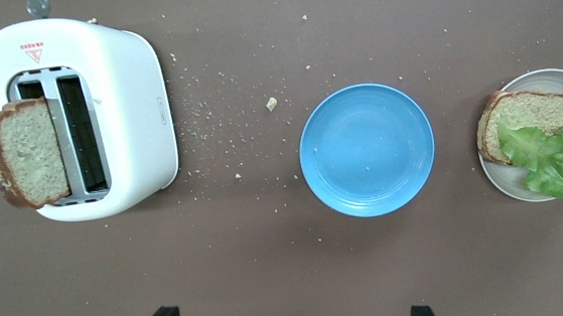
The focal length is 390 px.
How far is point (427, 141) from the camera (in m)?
0.57
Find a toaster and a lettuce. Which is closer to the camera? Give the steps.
Toaster: pixel (98, 72), depth ≈ 41.0 cm
Lettuce: pixel (556, 175), depth ≈ 55.7 cm
Depths: 41.0 < 55.7
Answer: toaster
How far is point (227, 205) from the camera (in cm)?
61.0
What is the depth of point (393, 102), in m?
0.57
